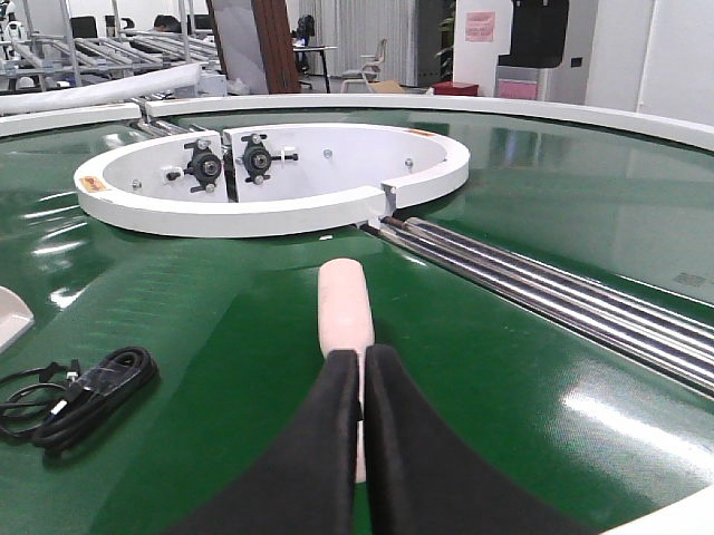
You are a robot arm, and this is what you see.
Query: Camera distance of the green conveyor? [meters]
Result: 0.355 metres
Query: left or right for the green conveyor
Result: Right
